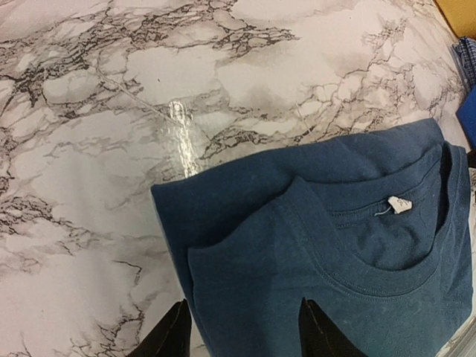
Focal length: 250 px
how far till the fingertips are even with the dark denim-blue garment @ (273, 228)
[millimeters] approximately 38 mm
To line the hand up with the dark denim-blue garment @ (273, 228), how far left or right, and how far up or down in millimeters? 14 mm right / 17 mm up
